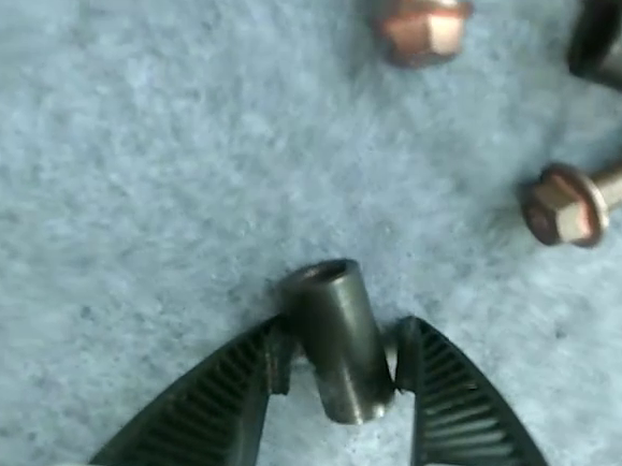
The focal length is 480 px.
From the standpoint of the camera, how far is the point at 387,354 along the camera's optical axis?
12.2 cm

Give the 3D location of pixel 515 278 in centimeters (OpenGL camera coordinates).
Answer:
(5.1, -1.1, -12.0)

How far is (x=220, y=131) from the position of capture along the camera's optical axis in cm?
10.8

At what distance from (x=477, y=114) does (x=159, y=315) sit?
0.088 meters

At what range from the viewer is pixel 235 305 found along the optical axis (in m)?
0.117

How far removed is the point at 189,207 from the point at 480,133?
0.226 feet

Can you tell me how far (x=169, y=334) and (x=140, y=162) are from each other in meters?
0.041

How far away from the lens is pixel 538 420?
5.08 inches

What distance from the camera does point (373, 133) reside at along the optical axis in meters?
0.110

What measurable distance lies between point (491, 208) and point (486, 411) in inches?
1.89

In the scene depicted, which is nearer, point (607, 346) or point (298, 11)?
point (298, 11)

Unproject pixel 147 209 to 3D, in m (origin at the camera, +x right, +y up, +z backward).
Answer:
(-0.037, 0.005, -0.110)

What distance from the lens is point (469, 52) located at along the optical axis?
0.352 feet

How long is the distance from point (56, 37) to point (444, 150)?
3.40 inches

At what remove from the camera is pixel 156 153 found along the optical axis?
108mm

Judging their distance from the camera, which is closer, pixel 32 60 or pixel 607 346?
pixel 32 60

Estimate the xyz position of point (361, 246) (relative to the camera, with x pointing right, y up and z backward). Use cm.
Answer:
(1.2, -0.3, -11.5)

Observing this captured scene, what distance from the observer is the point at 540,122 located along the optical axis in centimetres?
11.2

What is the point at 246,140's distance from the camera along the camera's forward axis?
4.27 inches

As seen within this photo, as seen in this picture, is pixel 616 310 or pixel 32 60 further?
pixel 616 310
